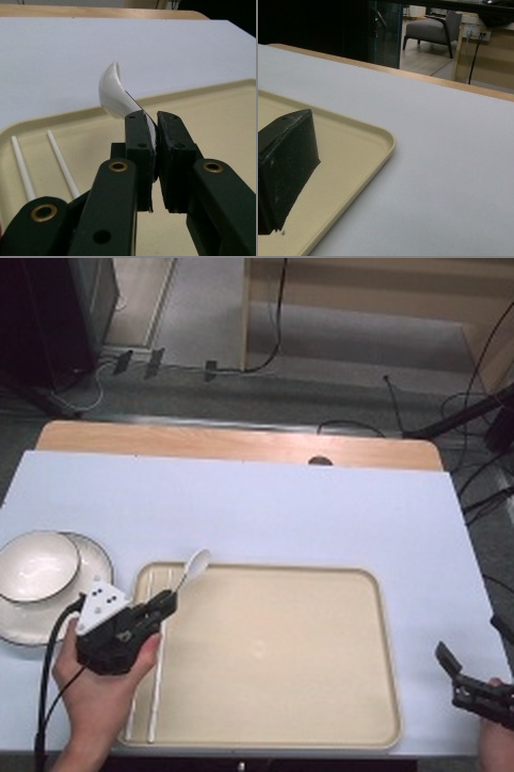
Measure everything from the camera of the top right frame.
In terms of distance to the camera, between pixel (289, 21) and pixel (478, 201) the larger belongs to pixel (289, 21).
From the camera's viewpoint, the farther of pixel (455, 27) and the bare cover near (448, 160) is pixel (455, 27).
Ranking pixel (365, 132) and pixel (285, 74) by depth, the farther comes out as pixel (285, 74).
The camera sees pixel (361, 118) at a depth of 341 mm.
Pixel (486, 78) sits 1431 mm from the camera.
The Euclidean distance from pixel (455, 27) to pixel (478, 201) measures 3127 mm.
